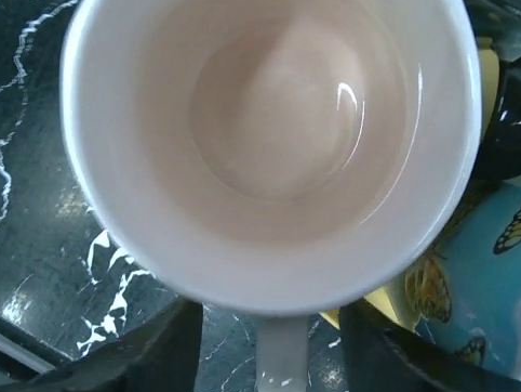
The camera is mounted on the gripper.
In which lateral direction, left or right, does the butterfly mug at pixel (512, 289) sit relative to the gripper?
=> Right.
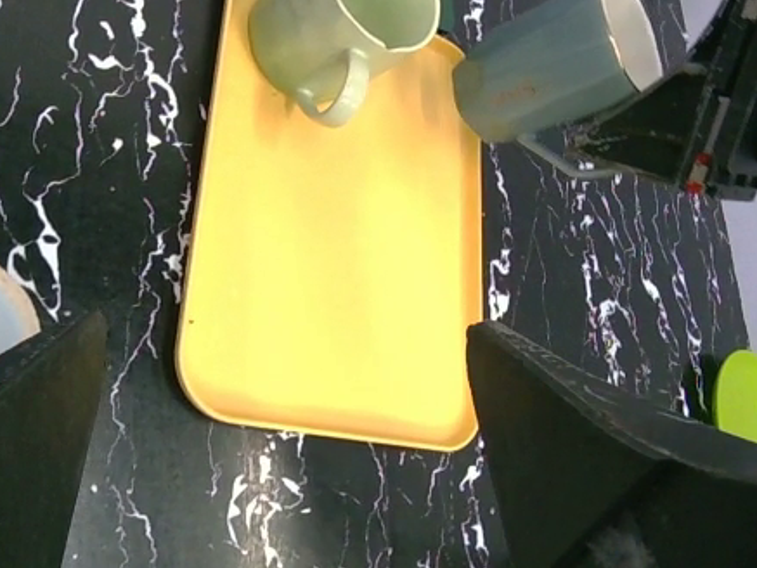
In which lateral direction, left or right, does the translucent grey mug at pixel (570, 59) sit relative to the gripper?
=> Right.
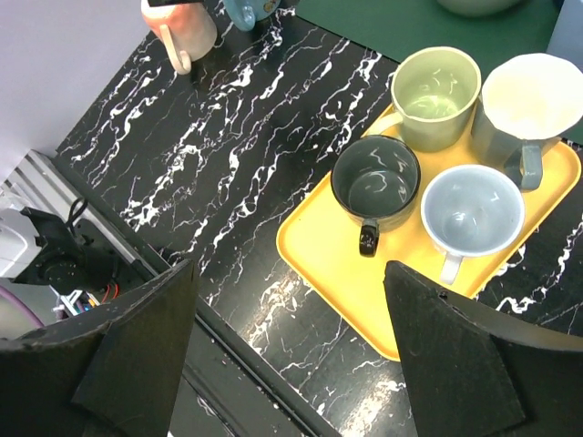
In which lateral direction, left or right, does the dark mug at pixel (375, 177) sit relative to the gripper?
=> Right.
